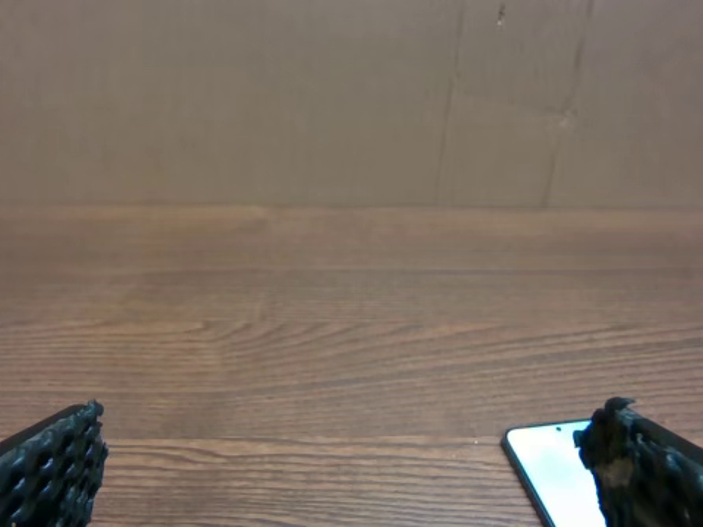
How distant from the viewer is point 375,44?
1.791 feet

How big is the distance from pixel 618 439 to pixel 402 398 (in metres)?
0.256

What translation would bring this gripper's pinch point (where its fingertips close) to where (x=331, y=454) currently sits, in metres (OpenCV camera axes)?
(-0.007, 0.084, 0.198)

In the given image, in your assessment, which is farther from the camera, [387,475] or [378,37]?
[378,37]

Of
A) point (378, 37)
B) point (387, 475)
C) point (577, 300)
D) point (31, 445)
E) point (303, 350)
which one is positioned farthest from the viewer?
point (378, 37)

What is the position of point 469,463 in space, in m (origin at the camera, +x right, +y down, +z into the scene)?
(0.072, 0.122, 0.293)

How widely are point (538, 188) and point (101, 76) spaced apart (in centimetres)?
55.9

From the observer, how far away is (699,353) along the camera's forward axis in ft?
1.290

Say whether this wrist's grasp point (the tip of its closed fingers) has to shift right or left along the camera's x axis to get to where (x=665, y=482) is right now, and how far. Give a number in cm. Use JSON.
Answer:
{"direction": "right", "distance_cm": 5.4}

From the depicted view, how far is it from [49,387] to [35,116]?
1.283 ft

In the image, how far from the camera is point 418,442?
30.4 cm

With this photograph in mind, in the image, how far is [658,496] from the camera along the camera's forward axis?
3.10 inches

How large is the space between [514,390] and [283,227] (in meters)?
0.323

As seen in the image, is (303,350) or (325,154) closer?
(303,350)

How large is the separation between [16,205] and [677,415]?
28.70 inches

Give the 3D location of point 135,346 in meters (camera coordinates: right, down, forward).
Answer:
(-0.172, 0.066, 0.370)

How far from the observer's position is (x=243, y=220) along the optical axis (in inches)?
22.72

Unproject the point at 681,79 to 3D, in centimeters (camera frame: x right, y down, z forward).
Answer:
(39.5, -22.0, 58.3)

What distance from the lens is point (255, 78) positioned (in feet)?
1.819

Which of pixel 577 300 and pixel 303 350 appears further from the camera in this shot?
pixel 577 300

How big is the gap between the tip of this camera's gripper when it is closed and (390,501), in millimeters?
202

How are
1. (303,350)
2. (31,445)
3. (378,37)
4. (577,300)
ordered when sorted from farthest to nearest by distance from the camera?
(378,37) → (577,300) → (303,350) → (31,445)

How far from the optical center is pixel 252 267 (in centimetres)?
48.4

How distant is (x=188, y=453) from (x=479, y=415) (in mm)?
192

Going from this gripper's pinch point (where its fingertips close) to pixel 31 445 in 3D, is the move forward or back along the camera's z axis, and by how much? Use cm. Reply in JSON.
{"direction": "back", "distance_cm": 2.5}

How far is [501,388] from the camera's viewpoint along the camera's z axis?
0.349 m

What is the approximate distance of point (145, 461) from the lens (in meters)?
0.280
